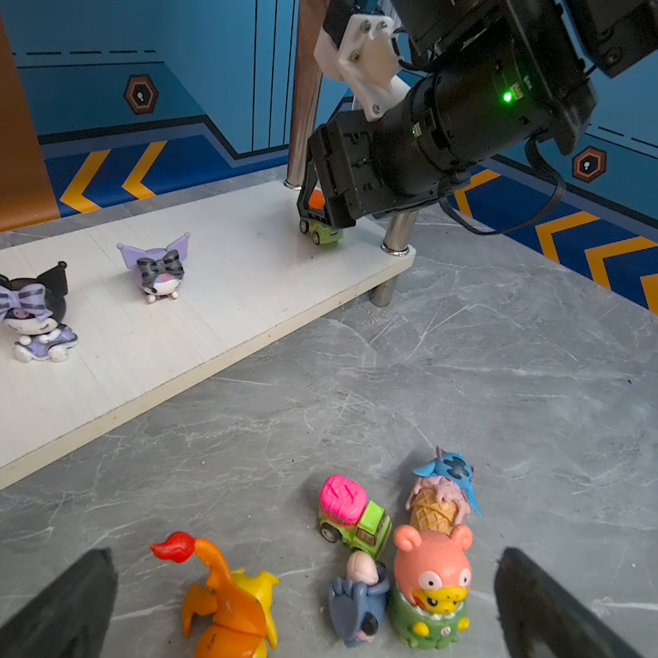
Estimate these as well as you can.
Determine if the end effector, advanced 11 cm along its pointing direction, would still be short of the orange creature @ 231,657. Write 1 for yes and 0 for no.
0
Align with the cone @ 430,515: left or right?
Right.
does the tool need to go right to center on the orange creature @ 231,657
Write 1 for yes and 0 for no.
0
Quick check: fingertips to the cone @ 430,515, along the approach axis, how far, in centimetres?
Around 12.4 cm.
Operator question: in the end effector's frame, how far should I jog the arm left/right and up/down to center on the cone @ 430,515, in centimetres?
8.6 cm right, then 12.4 cm down.
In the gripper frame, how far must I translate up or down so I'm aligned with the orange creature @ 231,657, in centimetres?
12.3 cm down.
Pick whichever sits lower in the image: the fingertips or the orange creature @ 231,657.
The orange creature @ 231,657.
